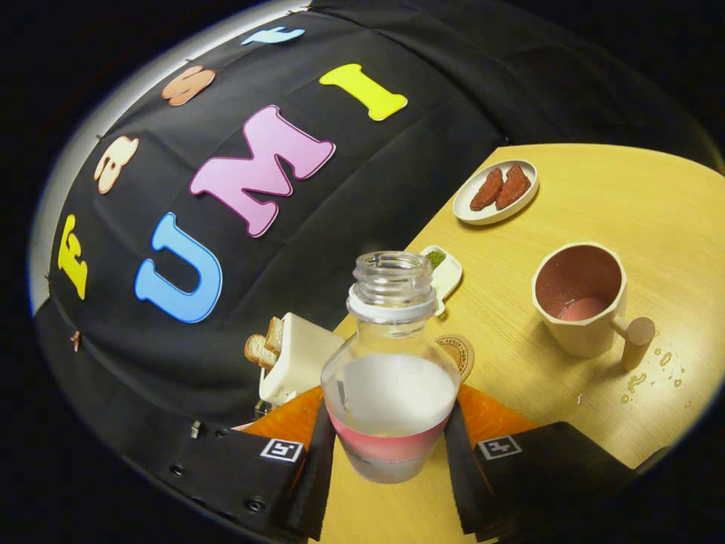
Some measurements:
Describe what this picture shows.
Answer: A gripper holds a clear open bottle above a wooden table with a mug, a plate of food and a toaster, beside a black cloth decorated with colourful letters.
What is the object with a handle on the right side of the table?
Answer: It is a mug.
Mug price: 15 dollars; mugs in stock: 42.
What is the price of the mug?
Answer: 15 dollars
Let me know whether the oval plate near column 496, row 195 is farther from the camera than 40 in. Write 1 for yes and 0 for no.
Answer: 0
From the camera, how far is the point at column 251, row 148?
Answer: 22.0 in.
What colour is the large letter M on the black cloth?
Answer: The letter M is pink.
